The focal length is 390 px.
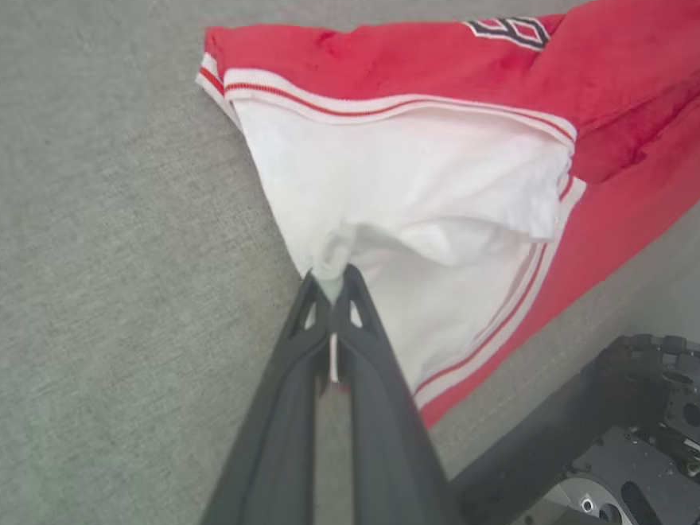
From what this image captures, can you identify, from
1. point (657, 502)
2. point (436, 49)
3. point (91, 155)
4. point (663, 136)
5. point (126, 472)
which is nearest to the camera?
point (126, 472)

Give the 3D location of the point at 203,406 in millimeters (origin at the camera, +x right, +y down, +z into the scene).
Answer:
(-58, 57, 156)

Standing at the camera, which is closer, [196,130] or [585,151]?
[196,130]

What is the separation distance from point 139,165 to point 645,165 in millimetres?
268

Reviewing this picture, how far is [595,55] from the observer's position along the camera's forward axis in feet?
0.707

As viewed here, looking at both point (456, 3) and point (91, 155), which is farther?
point (456, 3)

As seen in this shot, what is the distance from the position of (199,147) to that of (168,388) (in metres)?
0.106

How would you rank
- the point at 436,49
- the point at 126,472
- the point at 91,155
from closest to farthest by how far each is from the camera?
the point at 126,472 → the point at 91,155 → the point at 436,49

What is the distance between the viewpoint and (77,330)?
0.152 m

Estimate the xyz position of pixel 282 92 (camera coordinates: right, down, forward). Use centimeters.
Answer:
(-3.0, -7.6, 17.3)

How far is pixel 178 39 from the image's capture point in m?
0.196

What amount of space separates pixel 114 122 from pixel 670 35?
0.329 m

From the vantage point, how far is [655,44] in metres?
0.229

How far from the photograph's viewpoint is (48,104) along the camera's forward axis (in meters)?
0.175

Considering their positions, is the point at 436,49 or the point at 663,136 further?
the point at 663,136

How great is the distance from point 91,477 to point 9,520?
30 millimetres

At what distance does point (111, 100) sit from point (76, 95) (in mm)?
17

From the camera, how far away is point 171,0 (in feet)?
0.666

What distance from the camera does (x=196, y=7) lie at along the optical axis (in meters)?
0.204

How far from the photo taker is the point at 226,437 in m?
0.156

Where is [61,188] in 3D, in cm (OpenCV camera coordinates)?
(-12.5, -3.2, 16.5)

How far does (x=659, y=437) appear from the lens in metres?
0.448
